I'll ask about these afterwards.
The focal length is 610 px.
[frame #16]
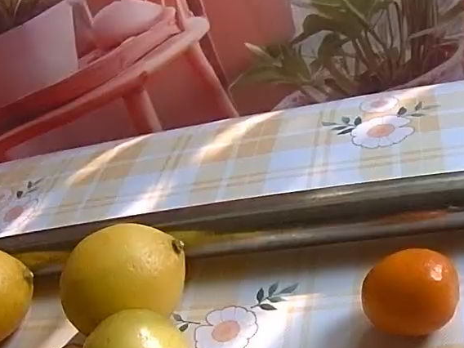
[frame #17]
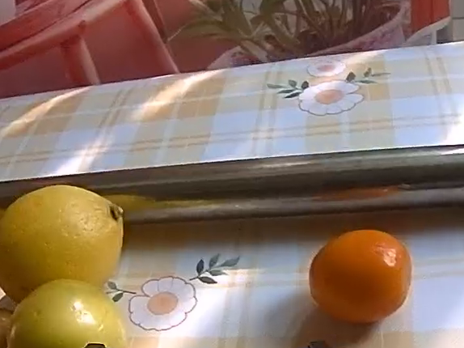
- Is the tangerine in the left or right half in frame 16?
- Right.
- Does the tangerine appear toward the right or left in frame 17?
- Right.
